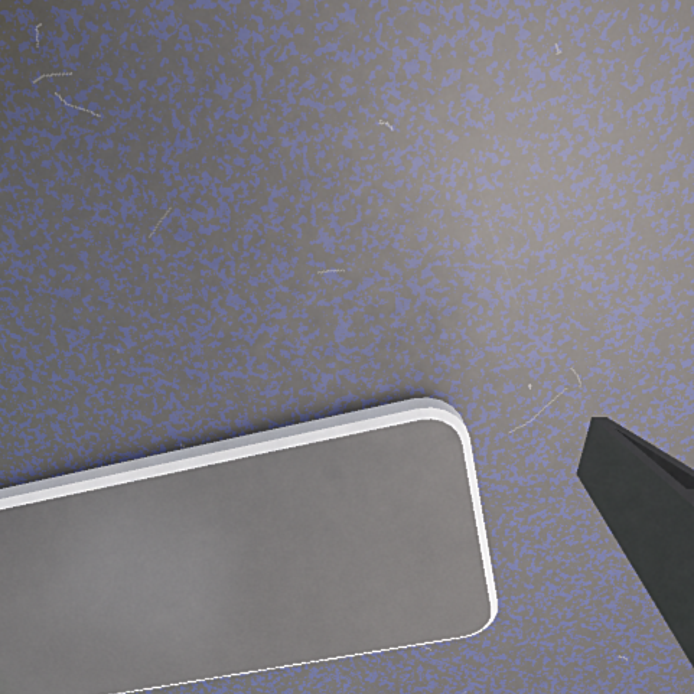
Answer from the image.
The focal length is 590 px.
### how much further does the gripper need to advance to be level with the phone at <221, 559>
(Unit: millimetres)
29 millimetres

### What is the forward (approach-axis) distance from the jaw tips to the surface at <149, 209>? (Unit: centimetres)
4.0 centimetres

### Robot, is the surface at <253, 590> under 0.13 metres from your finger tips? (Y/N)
Y

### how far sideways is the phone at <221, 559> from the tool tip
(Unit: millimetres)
17 millimetres left

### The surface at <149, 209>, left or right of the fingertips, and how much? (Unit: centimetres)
2.9 centimetres left

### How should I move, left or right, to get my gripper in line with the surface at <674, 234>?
Right

